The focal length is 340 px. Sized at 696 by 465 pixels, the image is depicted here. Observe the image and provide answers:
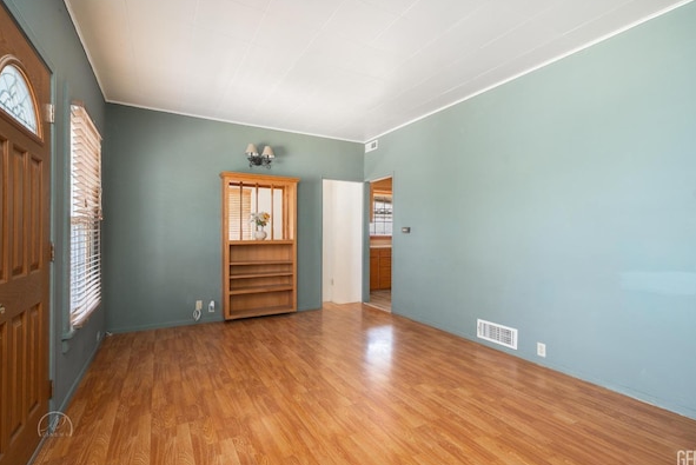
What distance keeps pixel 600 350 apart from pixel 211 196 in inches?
175

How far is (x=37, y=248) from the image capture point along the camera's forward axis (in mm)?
1743

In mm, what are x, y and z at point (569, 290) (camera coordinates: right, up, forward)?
(1876, -490, 2877)

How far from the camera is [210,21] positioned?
2470mm

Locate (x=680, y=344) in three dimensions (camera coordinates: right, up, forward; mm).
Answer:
(2220, -749, 2272)

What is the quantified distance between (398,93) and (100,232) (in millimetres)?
3647

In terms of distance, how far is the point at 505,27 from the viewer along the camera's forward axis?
252 centimetres

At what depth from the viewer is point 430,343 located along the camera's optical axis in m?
3.70

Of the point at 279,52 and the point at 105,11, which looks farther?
the point at 279,52

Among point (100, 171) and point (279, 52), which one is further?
point (100, 171)

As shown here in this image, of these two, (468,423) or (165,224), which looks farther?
(165,224)

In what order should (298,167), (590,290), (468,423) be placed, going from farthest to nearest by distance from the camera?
(298,167), (590,290), (468,423)

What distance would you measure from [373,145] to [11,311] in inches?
187

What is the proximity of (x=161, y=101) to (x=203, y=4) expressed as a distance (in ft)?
6.79

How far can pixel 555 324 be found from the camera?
2975 mm

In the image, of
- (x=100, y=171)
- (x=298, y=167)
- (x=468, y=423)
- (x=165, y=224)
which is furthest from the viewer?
(x=298, y=167)

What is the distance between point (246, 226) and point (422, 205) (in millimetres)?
2422

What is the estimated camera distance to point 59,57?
212cm

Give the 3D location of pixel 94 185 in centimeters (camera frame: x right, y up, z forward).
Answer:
(-236, 44, 315)

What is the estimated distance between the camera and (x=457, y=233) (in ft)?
13.0

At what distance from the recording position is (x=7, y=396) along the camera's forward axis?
143 cm

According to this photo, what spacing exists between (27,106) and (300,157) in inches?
142

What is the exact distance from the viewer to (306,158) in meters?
5.17
